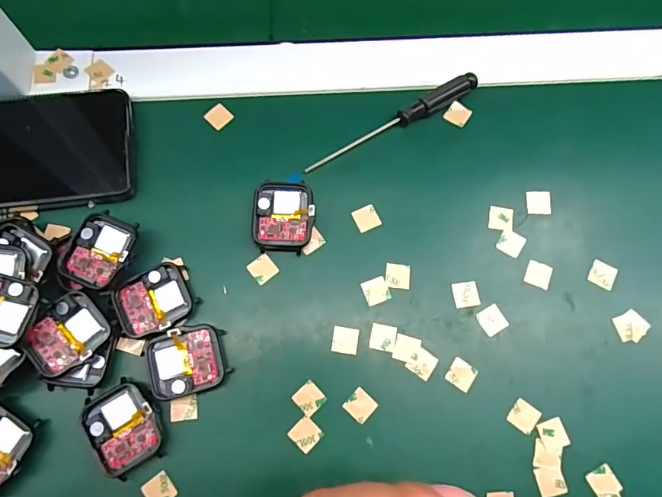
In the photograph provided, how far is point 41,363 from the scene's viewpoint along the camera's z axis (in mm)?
231

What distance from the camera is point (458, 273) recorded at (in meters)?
0.28

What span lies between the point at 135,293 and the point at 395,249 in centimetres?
16.4

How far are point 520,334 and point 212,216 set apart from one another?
0.677 feet

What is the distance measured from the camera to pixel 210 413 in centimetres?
25.3

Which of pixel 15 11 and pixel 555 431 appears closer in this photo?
pixel 555 431

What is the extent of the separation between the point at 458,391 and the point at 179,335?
0.552 feet

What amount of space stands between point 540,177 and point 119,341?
291 mm

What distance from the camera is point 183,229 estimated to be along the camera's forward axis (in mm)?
278

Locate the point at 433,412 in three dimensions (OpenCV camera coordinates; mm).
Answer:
(60, 97, 262)

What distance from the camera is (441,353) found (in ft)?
0.89

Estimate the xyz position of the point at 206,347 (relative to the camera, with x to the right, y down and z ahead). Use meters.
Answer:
(-0.073, 0.058, 0.253)

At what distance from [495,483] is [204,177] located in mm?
255

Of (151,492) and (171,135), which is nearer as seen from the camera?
(151,492)

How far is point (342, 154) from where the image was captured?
0.30 metres

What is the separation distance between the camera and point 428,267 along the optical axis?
0.28m

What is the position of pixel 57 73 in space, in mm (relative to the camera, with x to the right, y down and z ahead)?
(-191, -122, 294)

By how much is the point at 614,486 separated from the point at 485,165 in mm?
204

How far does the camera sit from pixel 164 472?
0.791 ft

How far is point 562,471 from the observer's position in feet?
0.85

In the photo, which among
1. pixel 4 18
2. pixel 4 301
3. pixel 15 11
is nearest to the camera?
pixel 4 301

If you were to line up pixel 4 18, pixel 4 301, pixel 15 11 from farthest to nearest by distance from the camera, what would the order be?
pixel 15 11, pixel 4 18, pixel 4 301
